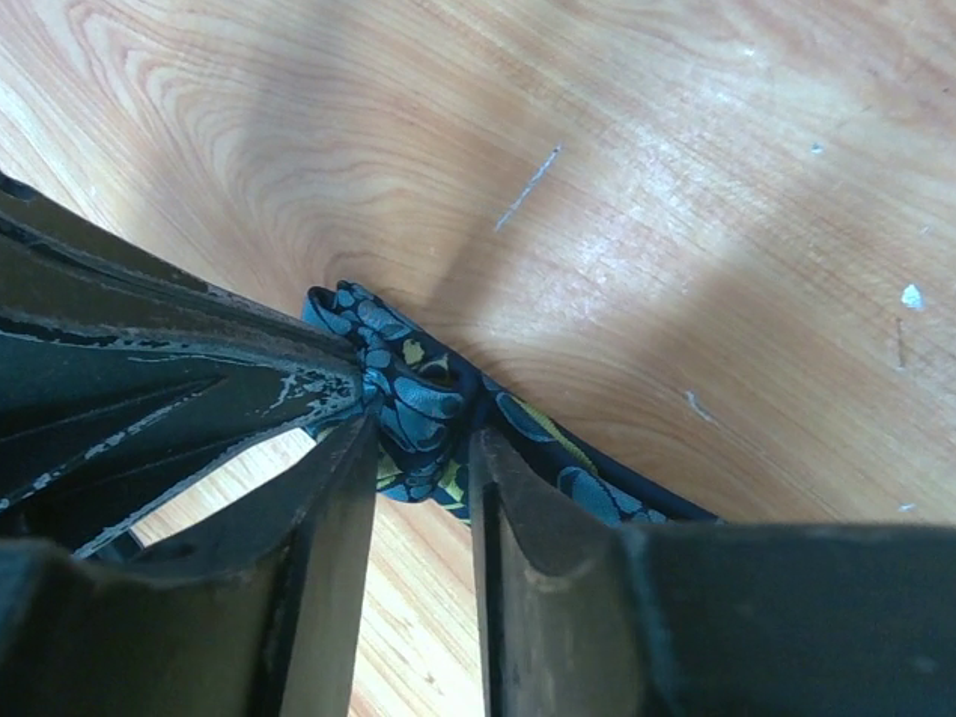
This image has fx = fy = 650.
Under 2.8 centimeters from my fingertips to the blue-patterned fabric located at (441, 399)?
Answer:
yep
